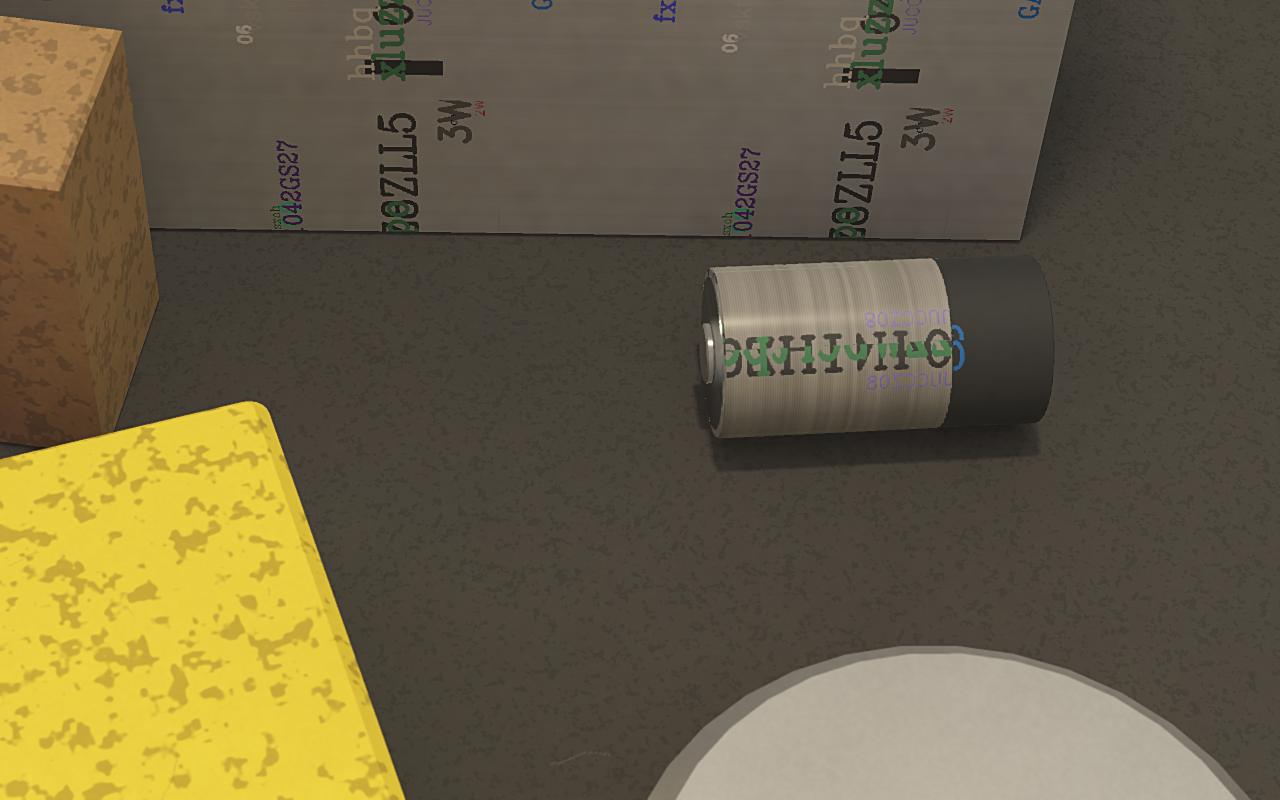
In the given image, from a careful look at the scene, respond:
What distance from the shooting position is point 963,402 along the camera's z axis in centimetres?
38.5

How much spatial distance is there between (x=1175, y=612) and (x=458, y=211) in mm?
131

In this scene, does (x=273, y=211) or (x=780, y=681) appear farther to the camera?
(x=273, y=211)

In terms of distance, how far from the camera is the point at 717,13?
387 millimetres

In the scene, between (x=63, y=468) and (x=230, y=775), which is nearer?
(x=230, y=775)

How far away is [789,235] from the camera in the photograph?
424mm

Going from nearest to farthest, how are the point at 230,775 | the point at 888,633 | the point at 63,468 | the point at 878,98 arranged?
the point at 230,775 → the point at 63,468 → the point at 888,633 → the point at 878,98

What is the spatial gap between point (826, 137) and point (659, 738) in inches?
4.10

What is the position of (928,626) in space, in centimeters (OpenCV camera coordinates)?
(4.2, 3.3, 37.5)

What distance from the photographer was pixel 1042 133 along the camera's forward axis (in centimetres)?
40.8

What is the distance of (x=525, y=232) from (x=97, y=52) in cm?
8.6

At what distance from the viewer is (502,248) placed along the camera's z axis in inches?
16.57

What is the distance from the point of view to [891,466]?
1.295ft

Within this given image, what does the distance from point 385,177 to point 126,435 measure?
0.274 ft

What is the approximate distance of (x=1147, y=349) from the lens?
0.413 metres

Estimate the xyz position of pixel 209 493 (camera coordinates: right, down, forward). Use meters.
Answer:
(-0.057, 0.012, 0.338)

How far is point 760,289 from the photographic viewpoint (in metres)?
0.382

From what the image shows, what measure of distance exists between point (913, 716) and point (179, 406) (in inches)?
5.26

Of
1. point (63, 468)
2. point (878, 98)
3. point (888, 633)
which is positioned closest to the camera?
point (63, 468)

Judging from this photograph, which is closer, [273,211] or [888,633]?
[888,633]

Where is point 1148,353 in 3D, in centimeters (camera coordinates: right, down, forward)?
(8.2, -0.7, 41.2)

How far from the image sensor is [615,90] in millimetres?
399

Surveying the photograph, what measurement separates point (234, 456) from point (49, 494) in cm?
2.4
